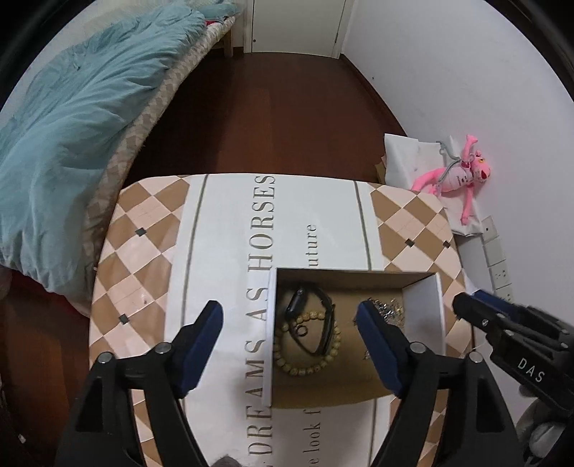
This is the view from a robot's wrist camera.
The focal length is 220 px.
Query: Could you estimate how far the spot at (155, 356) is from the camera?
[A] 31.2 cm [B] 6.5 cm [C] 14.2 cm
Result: [B] 6.5 cm
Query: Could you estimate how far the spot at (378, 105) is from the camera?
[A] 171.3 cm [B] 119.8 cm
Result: [B] 119.8 cm
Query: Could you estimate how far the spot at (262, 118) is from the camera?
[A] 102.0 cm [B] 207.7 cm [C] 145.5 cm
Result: [A] 102.0 cm
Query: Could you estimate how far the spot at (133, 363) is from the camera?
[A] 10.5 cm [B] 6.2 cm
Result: [B] 6.2 cm
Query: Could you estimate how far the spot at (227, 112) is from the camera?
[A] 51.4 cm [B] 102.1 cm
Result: [B] 102.1 cm
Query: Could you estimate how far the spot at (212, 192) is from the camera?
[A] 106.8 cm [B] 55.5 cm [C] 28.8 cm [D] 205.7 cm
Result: [C] 28.8 cm
